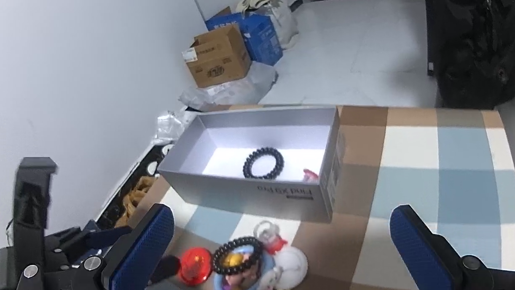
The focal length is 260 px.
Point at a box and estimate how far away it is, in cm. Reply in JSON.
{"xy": [218, 162], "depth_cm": 33.3}
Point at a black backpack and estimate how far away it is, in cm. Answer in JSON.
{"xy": [478, 17], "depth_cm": 28.6}
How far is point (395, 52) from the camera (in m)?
1.22
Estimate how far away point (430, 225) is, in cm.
18.7
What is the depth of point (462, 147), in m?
0.23
